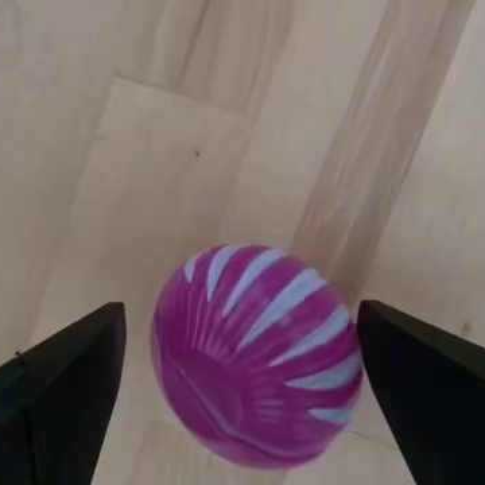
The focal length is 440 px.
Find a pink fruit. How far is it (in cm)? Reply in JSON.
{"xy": [255, 342], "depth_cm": 9.5}
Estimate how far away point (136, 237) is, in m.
0.139
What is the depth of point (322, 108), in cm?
12.9
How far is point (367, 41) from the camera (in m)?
0.126
